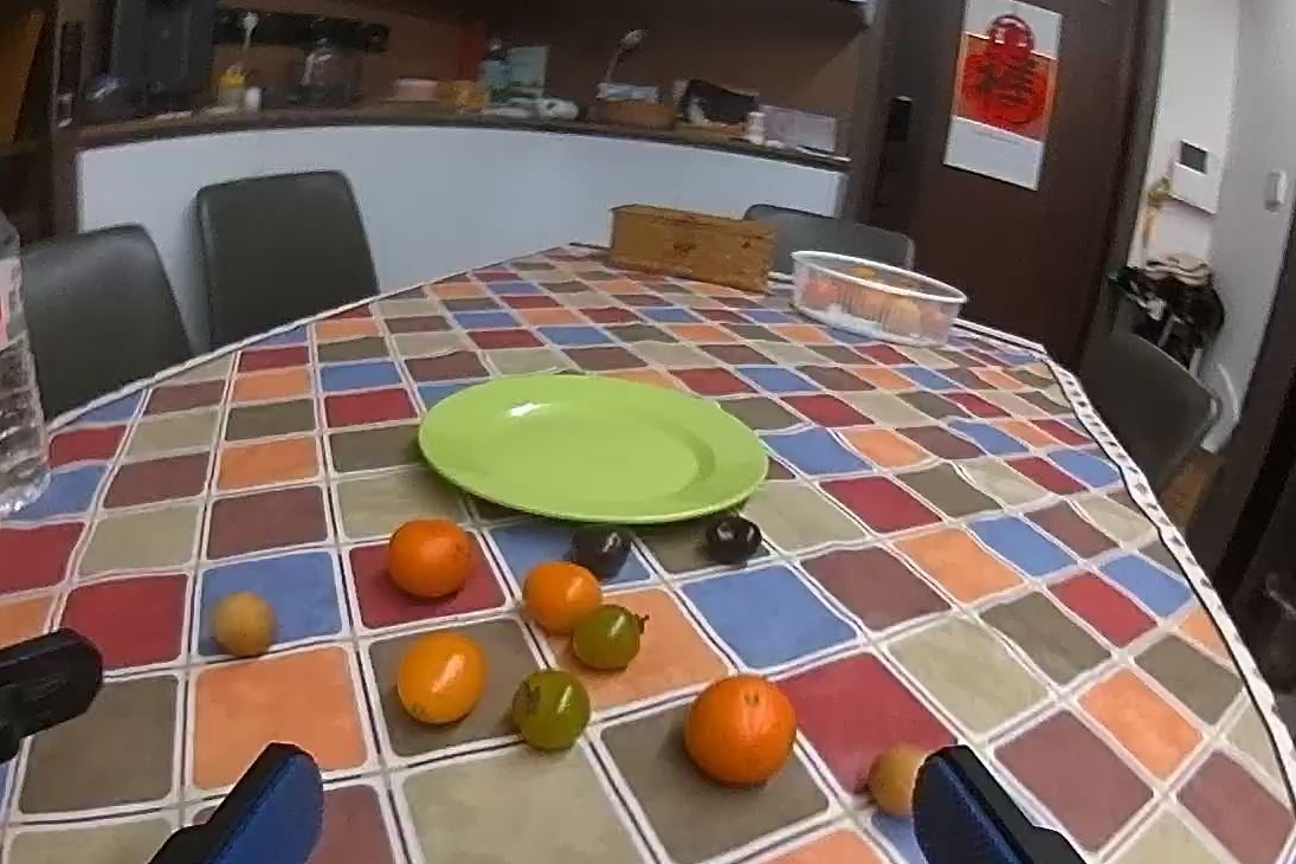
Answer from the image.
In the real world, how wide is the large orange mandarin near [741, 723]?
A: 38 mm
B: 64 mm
A
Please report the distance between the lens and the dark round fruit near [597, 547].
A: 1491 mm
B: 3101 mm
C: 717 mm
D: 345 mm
D
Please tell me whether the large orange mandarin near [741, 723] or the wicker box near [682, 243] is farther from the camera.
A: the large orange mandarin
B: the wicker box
B
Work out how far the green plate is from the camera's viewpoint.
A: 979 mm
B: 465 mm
B
